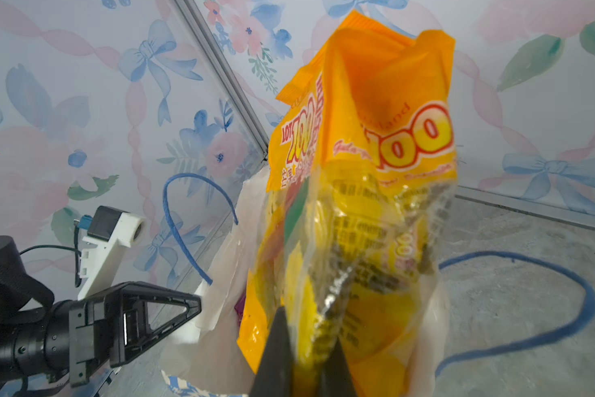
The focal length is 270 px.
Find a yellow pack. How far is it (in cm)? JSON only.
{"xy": [363, 149], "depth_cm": 8.0}
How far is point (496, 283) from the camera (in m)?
0.443
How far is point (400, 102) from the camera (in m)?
0.098
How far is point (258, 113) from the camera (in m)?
0.811
